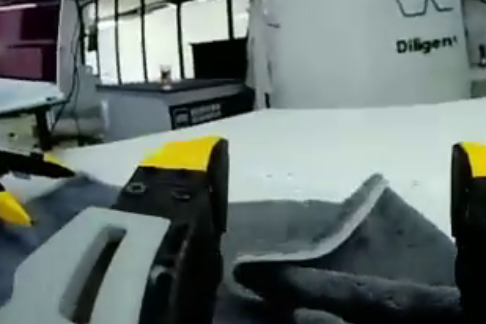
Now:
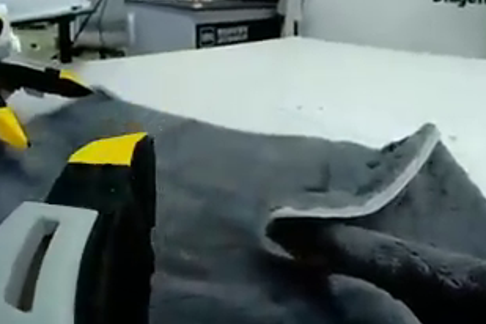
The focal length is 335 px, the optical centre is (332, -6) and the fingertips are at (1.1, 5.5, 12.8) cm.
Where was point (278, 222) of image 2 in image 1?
[240, 267]
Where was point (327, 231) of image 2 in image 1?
[285, 274]
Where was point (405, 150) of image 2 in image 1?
[355, 199]
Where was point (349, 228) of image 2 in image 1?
[305, 270]
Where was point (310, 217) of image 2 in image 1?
[266, 261]
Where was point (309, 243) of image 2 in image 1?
[272, 284]
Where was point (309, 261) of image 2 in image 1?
[275, 301]
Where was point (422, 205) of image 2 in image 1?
[378, 246]
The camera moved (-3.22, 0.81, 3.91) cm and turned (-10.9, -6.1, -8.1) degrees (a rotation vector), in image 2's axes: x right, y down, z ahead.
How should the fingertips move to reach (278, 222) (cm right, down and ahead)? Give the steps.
Match in image 1: (240, 267)
Lens distortion: too large to triangulate
Estimated depth ≈ 15.0 cm
Right of the camera ≈ -3.0 cm
Down from the camera ≈ 12.5 cm
Offset = (right, down, depth) − fingertips = (-3.0, 12.5, 15.0) − (1.1, 5.5, 12.8) = (-4.1, 7.0, 2.2) cm
Between the fingers? no
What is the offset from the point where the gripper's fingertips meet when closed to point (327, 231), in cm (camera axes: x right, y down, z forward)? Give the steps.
Match in image 1: (285, 274)
Lens distortion: too large to triangulate
Estimated depth ≈ 15.1 cm
Right of the camera ≈ -0.3 cm
Down from the camera ≈ 13.2 cm
Offset = (right, down, depth) − fingertips = (-0.3, 13.2, 15.1) − (1.1, 5.5, 12.8) = (-1.4, 7.7, 2.3) cm
Between the fingers? no
